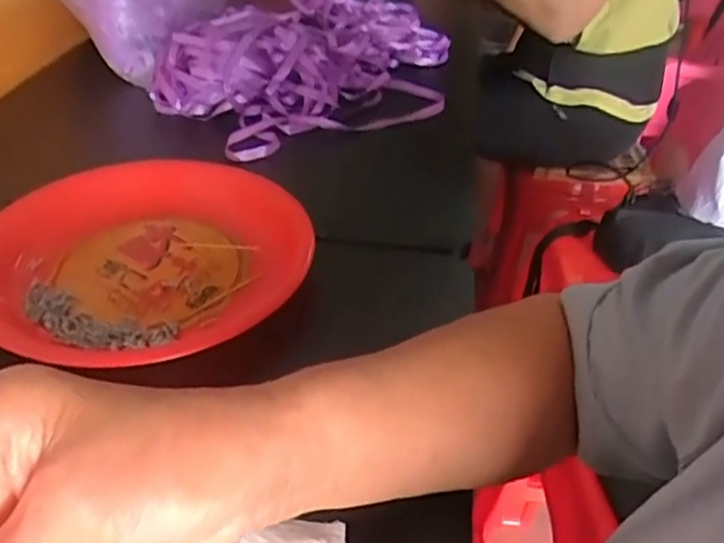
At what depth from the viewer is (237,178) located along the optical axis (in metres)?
0.543

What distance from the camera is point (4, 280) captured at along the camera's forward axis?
43.9 cm

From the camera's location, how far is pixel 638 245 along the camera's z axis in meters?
0.961

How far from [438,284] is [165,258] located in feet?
0.696

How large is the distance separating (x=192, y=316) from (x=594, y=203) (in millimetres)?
981

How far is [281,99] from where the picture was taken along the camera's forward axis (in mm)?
696

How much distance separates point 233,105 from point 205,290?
26.8cm

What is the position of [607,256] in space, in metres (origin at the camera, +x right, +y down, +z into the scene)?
(0.365, -0.023, 0.988)

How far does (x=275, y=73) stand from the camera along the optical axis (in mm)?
693

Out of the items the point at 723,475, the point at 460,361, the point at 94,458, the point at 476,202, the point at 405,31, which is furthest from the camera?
the point at 476,202

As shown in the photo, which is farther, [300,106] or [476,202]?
[476,202]

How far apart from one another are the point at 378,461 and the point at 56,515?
0.405 feet

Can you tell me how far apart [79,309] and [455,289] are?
27.9 cm

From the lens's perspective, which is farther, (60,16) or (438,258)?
(60,16)

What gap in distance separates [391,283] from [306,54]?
0.936 ft

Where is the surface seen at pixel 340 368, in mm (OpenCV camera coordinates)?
(-9, 40, 275)

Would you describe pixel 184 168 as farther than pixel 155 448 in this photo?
Yes

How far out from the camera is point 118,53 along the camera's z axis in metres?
0.725

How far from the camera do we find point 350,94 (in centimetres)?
73.2

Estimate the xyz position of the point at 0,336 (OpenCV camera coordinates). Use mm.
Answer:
(-209, 37, 396)

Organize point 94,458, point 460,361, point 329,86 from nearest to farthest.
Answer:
point 94,458 < point 460,361 < point 329,86

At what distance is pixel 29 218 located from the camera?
1.648 ft

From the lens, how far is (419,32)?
83.7cm
